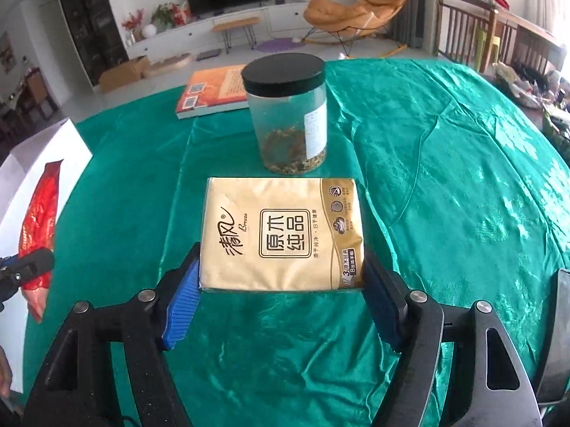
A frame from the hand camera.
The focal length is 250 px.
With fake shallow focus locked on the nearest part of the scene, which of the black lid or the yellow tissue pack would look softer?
the black lid
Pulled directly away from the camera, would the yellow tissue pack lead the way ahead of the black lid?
no
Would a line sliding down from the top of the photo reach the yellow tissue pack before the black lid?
no
